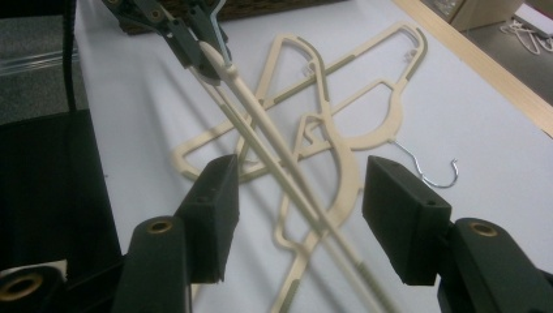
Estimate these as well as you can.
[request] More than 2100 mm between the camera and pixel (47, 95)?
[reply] no
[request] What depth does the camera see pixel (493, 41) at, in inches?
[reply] It's 64.4 in away.
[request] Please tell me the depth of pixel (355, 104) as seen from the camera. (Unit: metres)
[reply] It's 0.351 m away.
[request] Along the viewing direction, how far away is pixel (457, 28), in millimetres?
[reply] I'd say 1634 mm.
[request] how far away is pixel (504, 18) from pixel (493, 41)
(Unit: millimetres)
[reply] The distance is about 294 mm.
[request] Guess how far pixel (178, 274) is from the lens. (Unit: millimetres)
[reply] Looks like 54 mm.
